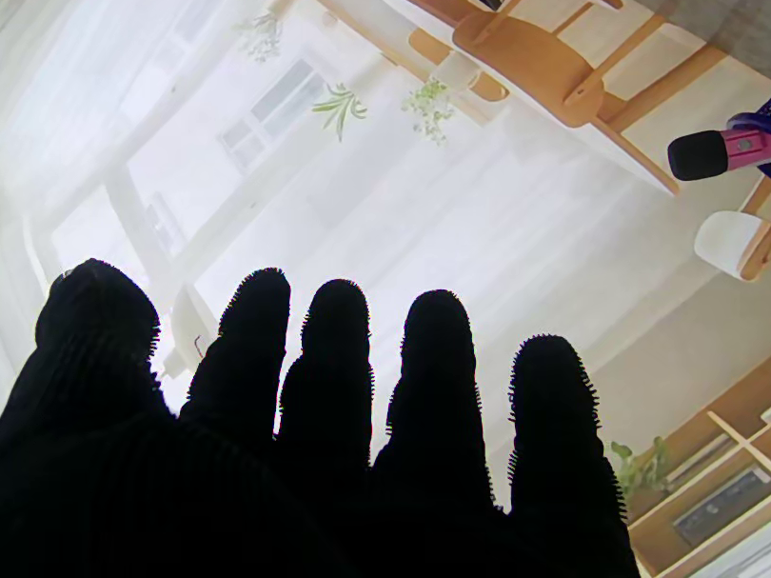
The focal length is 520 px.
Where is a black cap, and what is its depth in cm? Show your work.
Location: (695, 150)
Edge pixels: (693, 133), (702, 179)
Size in the image = sqrt((702 - 693)^2 + (179 - 133)^2) = 47 px
True size ≈ 1.7 cm
Distance from the camera = focal length * true size / size in the image = 520 * 1.7 / 47 = 18.8 cm
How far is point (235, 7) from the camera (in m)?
0.733
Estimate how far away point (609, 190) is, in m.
0.448
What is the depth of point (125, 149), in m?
0.784
